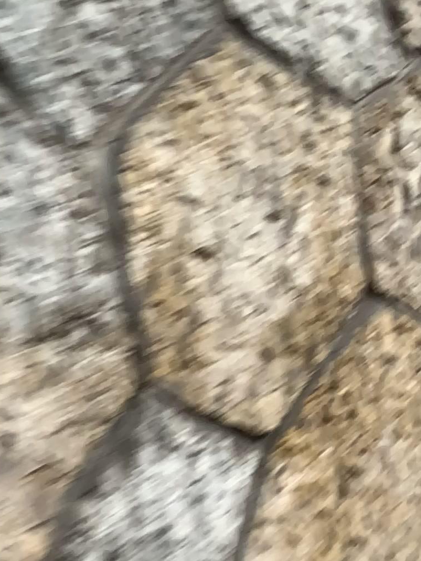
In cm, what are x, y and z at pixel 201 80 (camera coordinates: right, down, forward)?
(-1, -21, 92)

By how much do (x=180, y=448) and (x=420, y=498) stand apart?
0.49 meters

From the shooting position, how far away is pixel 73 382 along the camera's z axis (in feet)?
2.71

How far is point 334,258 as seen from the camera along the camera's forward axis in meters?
1.07

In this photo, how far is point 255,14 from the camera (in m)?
0.97

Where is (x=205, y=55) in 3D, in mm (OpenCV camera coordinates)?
(-5, -233, 922)

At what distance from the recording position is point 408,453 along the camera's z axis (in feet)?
3.97

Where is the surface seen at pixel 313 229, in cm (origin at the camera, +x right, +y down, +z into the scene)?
(12, -6, 104)

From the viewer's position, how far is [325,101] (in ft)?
3.45

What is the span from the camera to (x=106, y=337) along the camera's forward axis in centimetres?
85

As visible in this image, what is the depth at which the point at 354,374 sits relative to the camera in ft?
3.66

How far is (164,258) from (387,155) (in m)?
0.40

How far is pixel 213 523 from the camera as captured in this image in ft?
3.12

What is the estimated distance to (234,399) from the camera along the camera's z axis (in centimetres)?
96
